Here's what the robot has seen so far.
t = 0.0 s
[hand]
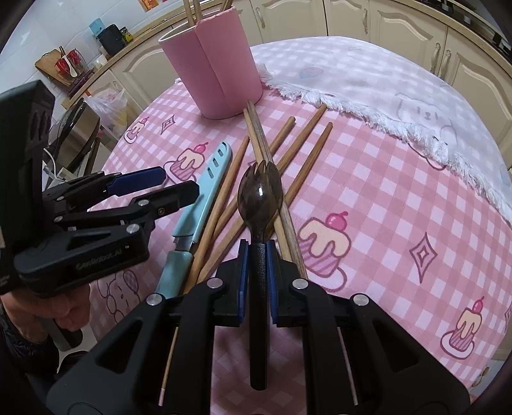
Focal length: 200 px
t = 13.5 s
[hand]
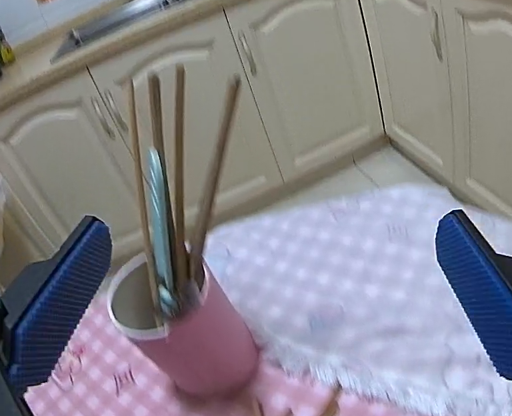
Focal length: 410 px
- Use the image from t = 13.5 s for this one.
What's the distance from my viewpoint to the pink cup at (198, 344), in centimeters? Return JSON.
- {"answer_cm": 27.2}
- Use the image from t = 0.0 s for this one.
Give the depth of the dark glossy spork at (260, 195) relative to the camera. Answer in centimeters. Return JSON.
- {"answer_cm": 13.1}
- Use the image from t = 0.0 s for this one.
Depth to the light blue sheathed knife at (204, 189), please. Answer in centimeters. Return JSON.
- {"answer_cm": 15.9}
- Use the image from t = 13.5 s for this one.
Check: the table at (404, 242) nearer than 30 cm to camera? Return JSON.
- {"answer": false}
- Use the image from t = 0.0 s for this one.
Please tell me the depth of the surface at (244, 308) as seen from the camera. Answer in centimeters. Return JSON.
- {"answer_cm": 7.2}
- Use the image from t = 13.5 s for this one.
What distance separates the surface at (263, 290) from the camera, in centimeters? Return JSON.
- {"answer_cm": 38.8}
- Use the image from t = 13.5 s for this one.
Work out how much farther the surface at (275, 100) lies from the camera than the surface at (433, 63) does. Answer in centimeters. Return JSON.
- {"answer_cm": 30.1}
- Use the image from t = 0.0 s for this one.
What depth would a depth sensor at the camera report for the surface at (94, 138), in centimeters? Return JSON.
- {"answer_cm": 62.7}
